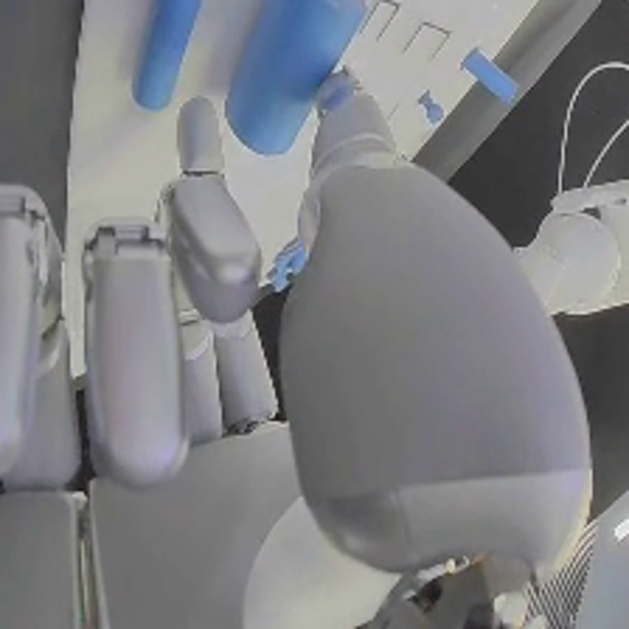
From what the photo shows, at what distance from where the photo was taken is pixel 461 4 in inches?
7.79

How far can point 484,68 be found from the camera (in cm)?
25.3

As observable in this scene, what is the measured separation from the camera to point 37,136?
10.2 centimetres

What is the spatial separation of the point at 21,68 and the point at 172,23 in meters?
0.049

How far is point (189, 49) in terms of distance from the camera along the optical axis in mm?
111

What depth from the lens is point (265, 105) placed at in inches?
4.78

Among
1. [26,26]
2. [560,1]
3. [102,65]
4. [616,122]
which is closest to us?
[26,26]

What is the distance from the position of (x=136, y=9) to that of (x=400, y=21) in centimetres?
12.3

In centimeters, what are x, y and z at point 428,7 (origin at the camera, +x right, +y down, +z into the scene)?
(6.8, -13.6, 17.9)

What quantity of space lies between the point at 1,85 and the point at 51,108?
0.020 meters

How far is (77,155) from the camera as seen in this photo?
4.59 inches

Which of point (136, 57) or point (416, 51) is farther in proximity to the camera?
point (416, 51)

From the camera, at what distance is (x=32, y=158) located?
4.20 inches

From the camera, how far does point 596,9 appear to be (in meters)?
0.504

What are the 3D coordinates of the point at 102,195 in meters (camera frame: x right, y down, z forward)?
(-0.091, -0.038, 0.142)

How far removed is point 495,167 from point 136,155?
785 mm

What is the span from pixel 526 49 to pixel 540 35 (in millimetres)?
35

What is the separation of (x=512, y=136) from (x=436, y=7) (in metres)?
0.633

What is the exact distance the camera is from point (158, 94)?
10.1cm

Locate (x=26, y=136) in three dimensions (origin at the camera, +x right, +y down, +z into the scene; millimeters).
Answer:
(-98, -44, 98)

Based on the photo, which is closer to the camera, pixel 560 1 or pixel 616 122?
pixel 560 1

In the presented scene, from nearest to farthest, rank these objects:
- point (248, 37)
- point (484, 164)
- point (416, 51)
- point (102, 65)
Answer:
1. point (102, 65)
2. point (248, 37)
3. point (416, 51)
4. point (484, 164)

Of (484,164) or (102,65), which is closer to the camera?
(102,65)
